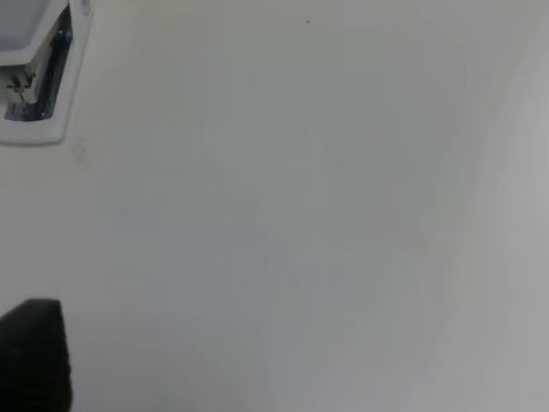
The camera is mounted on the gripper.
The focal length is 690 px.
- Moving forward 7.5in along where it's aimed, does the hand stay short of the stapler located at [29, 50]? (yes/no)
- yes
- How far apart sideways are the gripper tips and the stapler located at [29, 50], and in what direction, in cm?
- Measured left/right from the fingertips, the stapler located at [29, 50] sits 16cm left.
